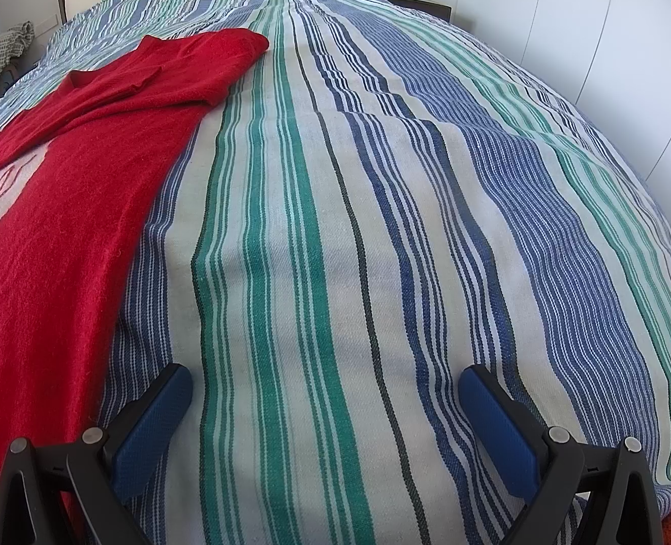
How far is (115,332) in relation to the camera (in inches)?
3.85

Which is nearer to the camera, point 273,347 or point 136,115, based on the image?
point 273,347

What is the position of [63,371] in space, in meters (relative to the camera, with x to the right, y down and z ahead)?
(-0.103, 0.037, 0.080)

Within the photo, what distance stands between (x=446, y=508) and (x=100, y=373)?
5.01 inches

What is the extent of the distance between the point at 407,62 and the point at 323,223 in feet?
0.733

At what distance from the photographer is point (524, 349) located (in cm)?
10.1

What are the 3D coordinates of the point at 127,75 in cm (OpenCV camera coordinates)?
(-20.7, -20.2, 21.5)

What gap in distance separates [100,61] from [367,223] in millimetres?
605

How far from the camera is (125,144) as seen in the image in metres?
0.150

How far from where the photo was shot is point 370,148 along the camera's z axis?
155 mm

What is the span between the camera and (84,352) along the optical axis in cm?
8.4

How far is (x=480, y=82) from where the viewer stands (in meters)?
0.217

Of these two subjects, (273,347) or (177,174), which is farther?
(177,174)

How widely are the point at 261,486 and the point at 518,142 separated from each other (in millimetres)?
218

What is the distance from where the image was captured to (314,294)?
10.9cm

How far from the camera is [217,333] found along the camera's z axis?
10.1 cm

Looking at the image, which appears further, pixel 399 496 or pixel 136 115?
pixel 136 115

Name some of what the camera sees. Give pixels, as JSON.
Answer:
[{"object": "sweater", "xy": [31, 233]}]
